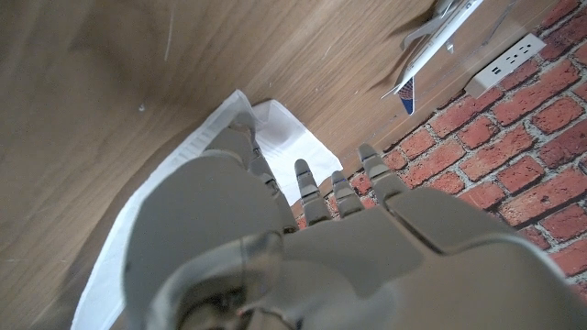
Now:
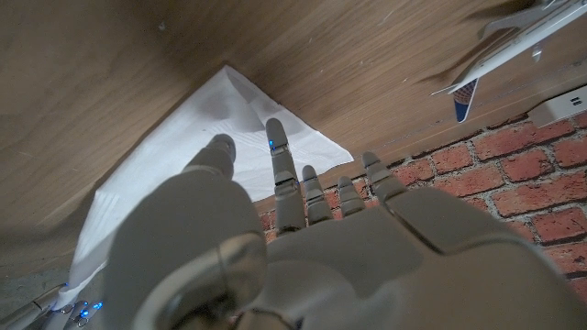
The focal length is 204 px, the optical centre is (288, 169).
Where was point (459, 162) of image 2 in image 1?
[425, 145]
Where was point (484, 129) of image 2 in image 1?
[435, 111]
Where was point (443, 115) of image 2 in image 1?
[397, 111]
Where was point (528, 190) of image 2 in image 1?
[486, 152]
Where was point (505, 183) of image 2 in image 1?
[467, 152]
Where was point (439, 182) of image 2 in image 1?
[413, 167]
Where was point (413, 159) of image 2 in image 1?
[385, 153]
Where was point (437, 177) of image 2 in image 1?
[410, 163]
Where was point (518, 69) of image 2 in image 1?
[442, 59]
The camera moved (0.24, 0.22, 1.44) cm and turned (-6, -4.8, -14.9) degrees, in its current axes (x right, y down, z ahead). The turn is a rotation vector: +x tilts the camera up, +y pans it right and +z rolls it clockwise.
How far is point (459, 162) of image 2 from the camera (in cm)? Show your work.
Match in image 1: (425, 145)
Lens distortion: small
Without the rotation = (425, 145) rotated by (6, 4.8, 14.9) degrees = (457, 162)
Parallax in x = 457 − 459 = -2 px, too small to triangulate
Depth by eye ≈ 57.1 cm
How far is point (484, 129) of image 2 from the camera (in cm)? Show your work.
Match in image 1: (435, 111)
Lens distortion: small
Without the rotation = (435, 111) rotated by (6, 4.8, 14.9) degrees = (481, 129)
Parallax in x = 481 − 484 = -3 px, too small to triangulate
Depth by eye ≈ 55.5 cm
